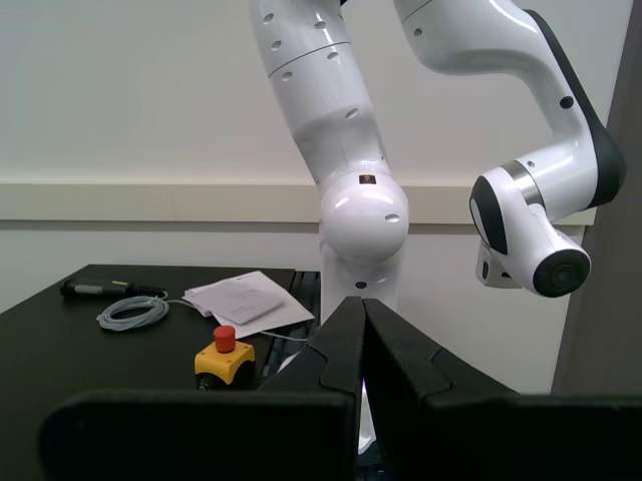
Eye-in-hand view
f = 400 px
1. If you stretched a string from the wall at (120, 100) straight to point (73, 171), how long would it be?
16.0cm
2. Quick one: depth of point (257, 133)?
66.8cm
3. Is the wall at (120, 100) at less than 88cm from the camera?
yep
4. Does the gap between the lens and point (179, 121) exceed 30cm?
yep
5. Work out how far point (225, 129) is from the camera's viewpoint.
66.7cm
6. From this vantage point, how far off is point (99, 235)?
73.7cm
